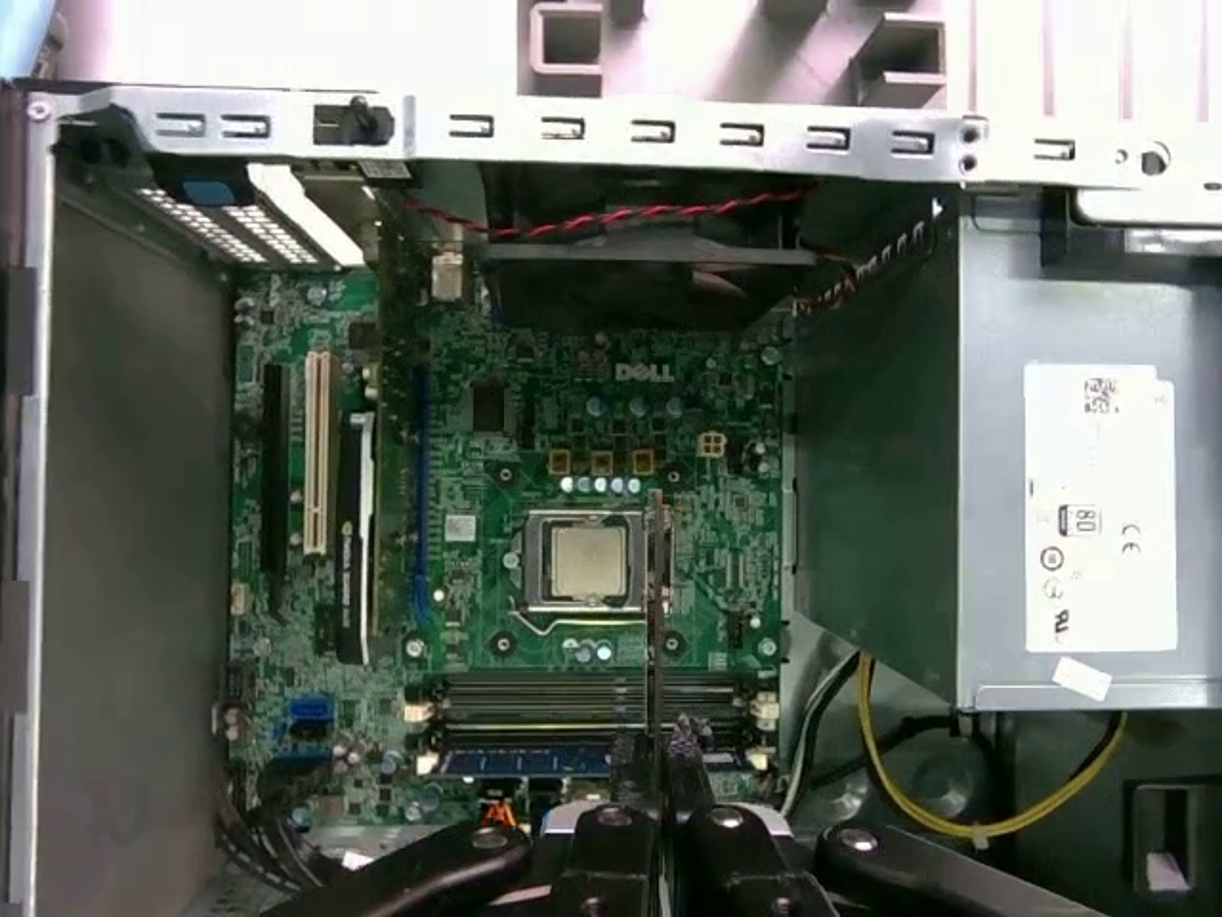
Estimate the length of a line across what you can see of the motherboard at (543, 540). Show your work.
Real span: about 24.3 cm
Edges: (234, 535), (780, 544)
Apparent span = sqrt((780 - 234)^2 + (544 - 535)^2) = 546 px
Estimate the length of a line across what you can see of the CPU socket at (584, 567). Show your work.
Real span: about 4.4 cm
Edges: (584, 511), (584, 612)
Apparent span = 612 - 511 = 101 px
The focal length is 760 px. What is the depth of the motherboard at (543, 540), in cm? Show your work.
Depth = focal length * real span / apparent span = 760 * 24.3 / 546 = 33.8 cm
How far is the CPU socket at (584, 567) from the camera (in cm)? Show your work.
Depth = focal length * real span / apparent span = 760 * 4.4 / 101 = 33.1 cm
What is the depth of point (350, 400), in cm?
33.1
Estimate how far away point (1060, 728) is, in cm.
30.9
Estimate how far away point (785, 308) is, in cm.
34.9
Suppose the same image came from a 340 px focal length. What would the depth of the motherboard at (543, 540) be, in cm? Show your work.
Depth = focal length * real span / apparent span = 340 * 24.3 / 546 = 15.1 cm
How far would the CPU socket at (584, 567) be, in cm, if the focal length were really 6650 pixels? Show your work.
Depth = focal length * real span / apparent span = 6650 * 4.4 / 101 = 289.7 cm
